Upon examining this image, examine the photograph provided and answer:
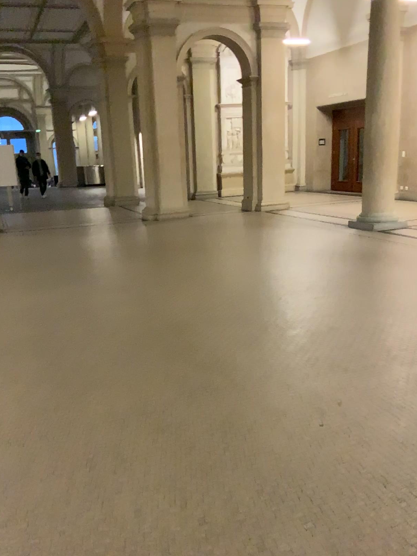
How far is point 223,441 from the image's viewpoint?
2899 mm

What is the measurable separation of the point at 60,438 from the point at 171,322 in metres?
2.05

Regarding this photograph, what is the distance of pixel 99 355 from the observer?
4180mm

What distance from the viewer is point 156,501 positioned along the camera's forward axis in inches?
95.2

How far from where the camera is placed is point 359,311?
4.94 m

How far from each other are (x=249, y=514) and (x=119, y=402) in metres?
1.32

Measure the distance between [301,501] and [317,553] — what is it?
12.5 inches

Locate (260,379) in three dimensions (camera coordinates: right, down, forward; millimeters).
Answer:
(343, 673, 3658)

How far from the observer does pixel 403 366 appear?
3783 millimetres

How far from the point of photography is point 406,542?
2.12 m

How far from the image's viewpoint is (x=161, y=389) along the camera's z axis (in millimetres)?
3565

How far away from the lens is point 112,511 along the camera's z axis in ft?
7.72

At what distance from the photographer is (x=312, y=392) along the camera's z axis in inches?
135

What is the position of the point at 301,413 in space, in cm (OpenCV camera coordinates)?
(54, 78, 317)

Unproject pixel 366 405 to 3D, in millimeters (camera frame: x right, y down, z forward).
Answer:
(924, 745, 3239)
